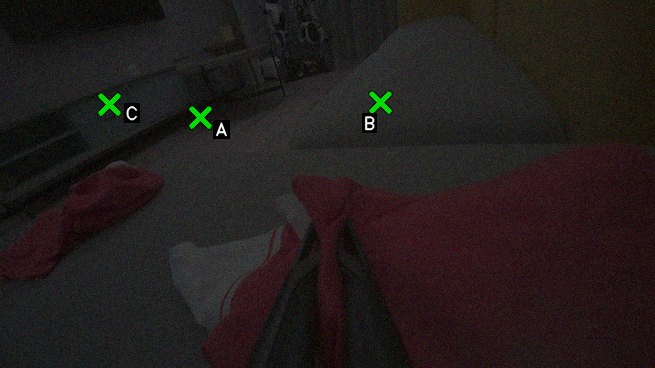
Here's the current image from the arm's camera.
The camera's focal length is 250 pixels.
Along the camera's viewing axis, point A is 247.6 cm out.
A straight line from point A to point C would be 80.8 cm long.
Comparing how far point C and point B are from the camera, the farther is point C.
